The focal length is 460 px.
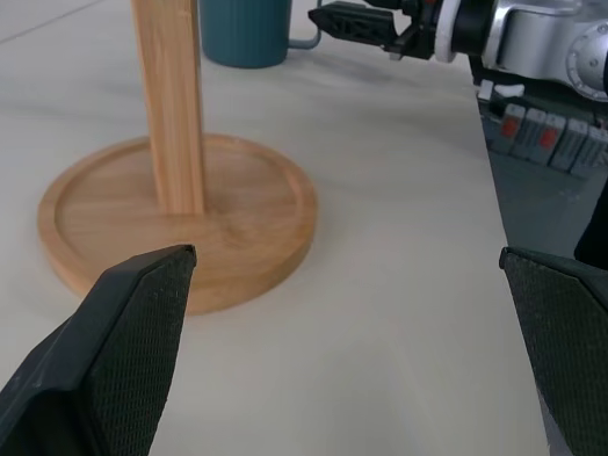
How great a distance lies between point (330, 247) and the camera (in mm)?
223

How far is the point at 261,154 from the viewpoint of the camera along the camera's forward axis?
0.258m

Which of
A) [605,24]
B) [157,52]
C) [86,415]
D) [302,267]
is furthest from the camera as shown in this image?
[605,24]

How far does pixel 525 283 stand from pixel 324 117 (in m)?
0.254

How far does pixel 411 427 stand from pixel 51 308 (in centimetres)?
14.1

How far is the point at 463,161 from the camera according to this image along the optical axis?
0.300 m

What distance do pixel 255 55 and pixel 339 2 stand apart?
0.083 meters

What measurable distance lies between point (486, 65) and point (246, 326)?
278 mm

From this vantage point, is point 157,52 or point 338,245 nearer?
point 157,52

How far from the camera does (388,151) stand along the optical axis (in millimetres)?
301

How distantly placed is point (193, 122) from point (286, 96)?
0.175 meters

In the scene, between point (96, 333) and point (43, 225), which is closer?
point (96, 333)

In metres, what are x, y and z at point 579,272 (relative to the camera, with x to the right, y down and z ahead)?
(0.048, 0.008, 0.078)

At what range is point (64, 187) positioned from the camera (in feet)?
0.711

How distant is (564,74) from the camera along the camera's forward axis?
314 mm

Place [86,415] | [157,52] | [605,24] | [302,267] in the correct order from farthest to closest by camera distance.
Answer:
[605,24] → [302,267] → [157,52] → [86,415]

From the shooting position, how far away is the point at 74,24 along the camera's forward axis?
1.367 feet

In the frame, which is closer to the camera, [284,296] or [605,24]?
[284,296]

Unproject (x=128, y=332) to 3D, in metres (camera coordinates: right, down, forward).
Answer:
(-0.026, 0.016, 0.069)

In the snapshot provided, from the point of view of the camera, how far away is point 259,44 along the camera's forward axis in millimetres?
371

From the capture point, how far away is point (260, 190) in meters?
0.234

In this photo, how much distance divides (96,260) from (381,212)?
14.2 cm

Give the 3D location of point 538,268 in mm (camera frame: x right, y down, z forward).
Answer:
(46, 8, 88)
